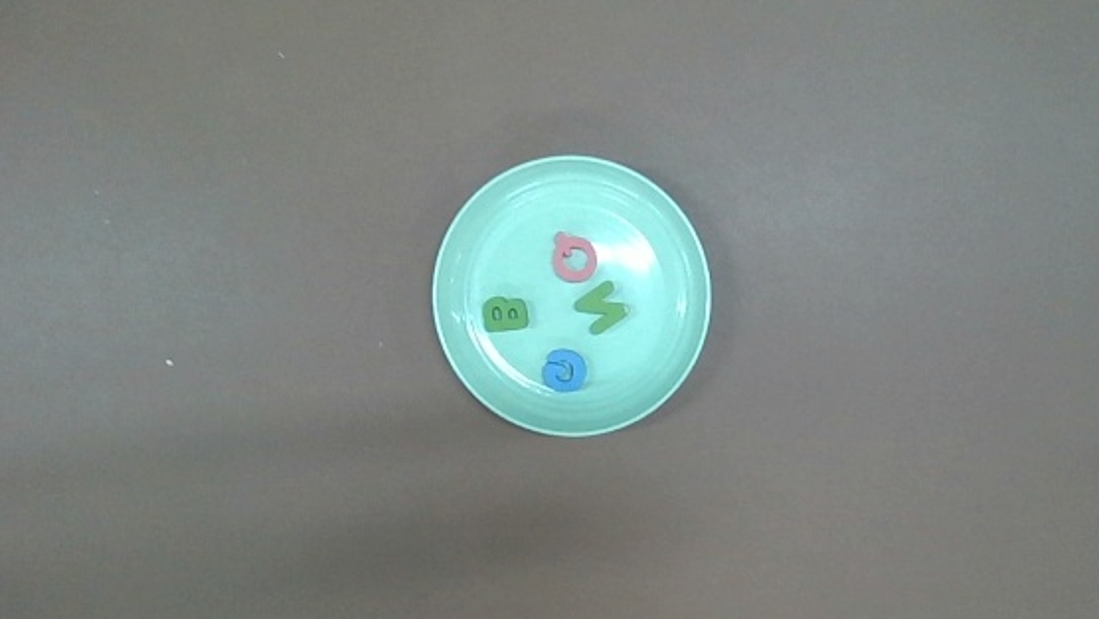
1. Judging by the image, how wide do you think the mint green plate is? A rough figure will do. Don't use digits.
eight inches
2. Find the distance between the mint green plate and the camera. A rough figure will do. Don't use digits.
twenty-two inches
